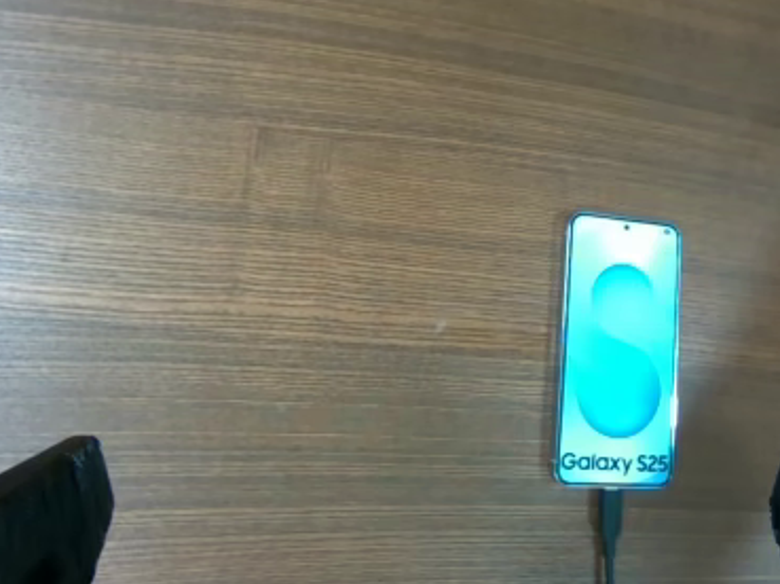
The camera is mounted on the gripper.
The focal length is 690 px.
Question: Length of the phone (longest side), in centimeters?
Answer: 14.6 cm.

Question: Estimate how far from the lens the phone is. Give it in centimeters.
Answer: 38.3 cm.

